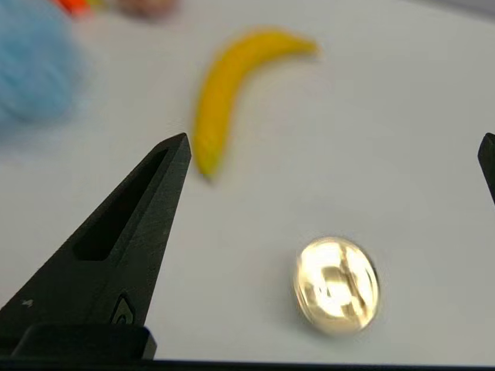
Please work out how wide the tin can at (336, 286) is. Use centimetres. 6.5 cm
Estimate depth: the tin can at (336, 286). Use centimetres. 28.7 cm
